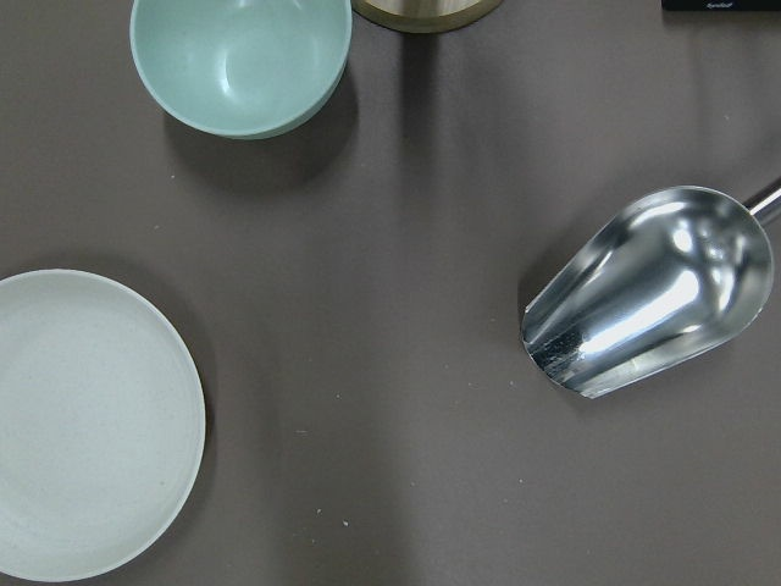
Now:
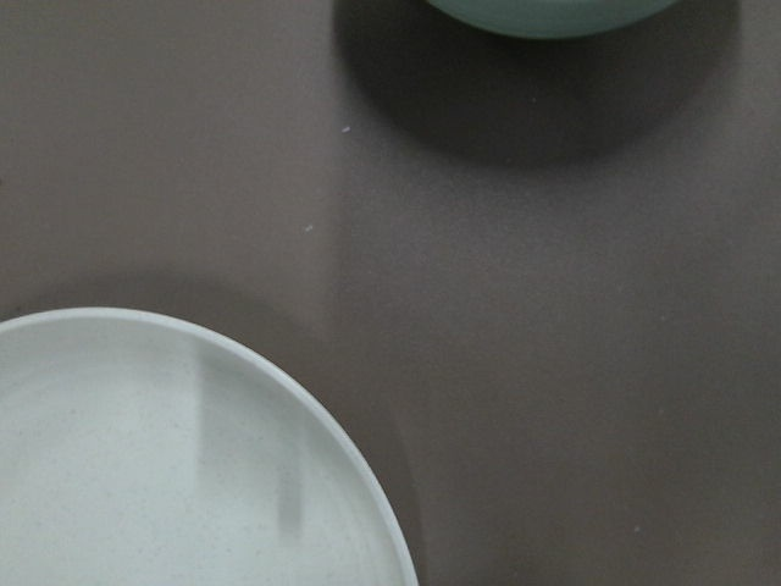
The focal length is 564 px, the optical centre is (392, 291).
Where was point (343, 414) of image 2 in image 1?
[176, 316]
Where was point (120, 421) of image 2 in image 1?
[67, 326]
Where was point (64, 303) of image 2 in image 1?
[34, 269]
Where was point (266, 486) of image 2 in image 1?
[140, 352]
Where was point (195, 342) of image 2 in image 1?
[100, 284]
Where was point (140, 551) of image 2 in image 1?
[81, 386]
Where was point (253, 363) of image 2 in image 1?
[127, 292]
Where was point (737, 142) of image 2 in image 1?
[357, 179]
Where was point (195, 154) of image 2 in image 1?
[98, 191]
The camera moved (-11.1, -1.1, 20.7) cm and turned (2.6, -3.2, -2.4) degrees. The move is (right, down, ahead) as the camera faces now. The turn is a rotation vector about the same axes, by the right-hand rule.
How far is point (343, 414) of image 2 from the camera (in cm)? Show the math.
Same point in image 1: (176, 316)
Lens distortion: small
Corrected for the turn = (176, 316) rotated by (-2.6, 3.2, 2.4) degrees = (210, 333)
Disparity in x = 210 − 343 = -133 px
Pixels from centre = 210 − 392 = -182 px
Depth = (focal length × move right − pixels from centre × move ahead) / disparity = (564 × (-11.1) − (-182) × 20.7) / (-133) = (-6260.4 − (-3767.4)) / (-133) = -2493 / (-133) = 18.7 cm
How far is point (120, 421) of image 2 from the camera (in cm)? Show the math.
Same point in image 1: (67, 326)
Lens distortion: small
Corrected for the turn = (67, 326) rotated by (-2.6, 3.2, 2.4) degrees = (105, 338)
Disparity in y = 338 − 421 = -83 px
Pixels from centre = 338 − 291 = 47 px
Depth = (focal length × move down − pixels from centre × move ahead) / disparity = (564 × (-1.1) − 47 × 20.7) / (-83) = (-620.4 − 972.9) / (-83) = -1593.3 / (-83) = 19.2 cm
